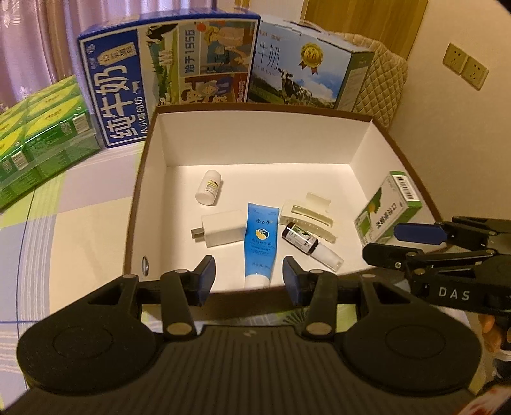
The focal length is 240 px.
i wonder if the white pill bottle @ 209,190 is wider than 6 centimetres
1) Yes 2) No

2

Which one is more distant from the lens: the white pill bottle @ 209,190 or the green carton @ 387,212?
1) the green carton 2) the white pill bottle

2

closer to camera: the small brown spray bottle @ 311,247 or the open box @ 255,140?
1) the open box 2) the small brown spray bottle

2

Can you estimate how far the open box @ 255,140 is from the blue tube @ 259,244?
1) 15.8 centimetres 2) 34.3 centimetres

1

